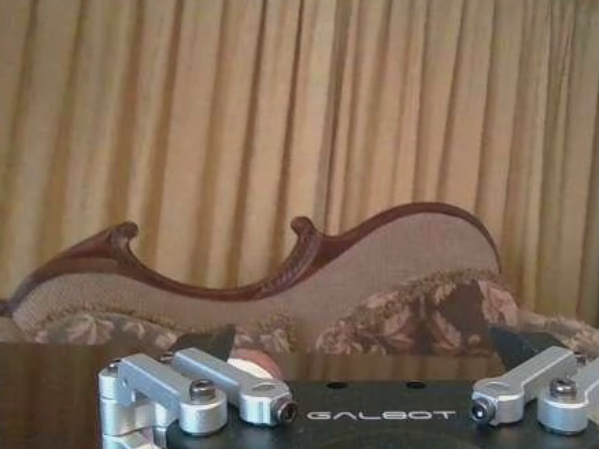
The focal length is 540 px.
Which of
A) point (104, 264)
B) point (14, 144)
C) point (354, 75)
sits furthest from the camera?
point (354, 75)

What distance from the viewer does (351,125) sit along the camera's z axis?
8.002ft

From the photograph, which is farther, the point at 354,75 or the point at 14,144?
the point at 354,75

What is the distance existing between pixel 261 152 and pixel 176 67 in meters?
0.485

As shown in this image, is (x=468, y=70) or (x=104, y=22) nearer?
(x=104, y=22)

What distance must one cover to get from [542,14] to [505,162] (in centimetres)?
82.1

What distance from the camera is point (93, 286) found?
161.0cm

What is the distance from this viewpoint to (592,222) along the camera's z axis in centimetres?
279.8

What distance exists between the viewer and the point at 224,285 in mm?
2302

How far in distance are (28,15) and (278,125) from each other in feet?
3.389

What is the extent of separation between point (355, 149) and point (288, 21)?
634mm

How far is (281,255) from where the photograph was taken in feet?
7.553

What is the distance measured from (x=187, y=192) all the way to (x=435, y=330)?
1159 mm

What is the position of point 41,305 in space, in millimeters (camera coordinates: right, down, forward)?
(-718, 227, 1562)

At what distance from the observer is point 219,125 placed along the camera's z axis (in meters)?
2.271

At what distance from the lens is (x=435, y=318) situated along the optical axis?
163.6 cm

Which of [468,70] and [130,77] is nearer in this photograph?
[130,77]

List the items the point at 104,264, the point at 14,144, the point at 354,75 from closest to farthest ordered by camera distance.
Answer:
the point at 104,264, the point at 14,144, the point at 354,75

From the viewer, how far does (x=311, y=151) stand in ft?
7.626

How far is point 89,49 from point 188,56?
374 mm

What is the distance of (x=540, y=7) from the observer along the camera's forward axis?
2708 mm

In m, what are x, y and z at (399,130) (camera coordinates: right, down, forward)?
(0.473, -0.444, 2.513)

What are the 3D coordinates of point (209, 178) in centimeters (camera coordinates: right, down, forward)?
(-37.3, -19.2, 226.9)
